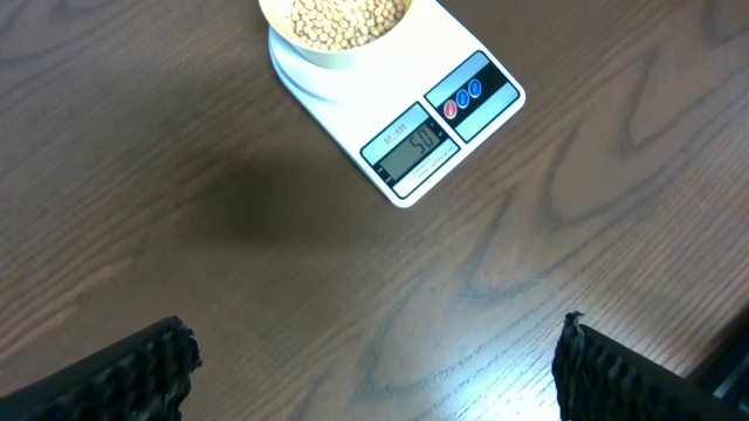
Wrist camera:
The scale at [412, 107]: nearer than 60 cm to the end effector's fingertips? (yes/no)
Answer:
Yes.
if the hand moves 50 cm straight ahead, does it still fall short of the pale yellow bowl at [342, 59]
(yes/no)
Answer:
No.
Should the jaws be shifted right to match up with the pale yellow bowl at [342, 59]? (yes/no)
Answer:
No.
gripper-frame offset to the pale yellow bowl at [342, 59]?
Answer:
Left 2.6 cm, up 5.0 cm and forward 22.8 cm.
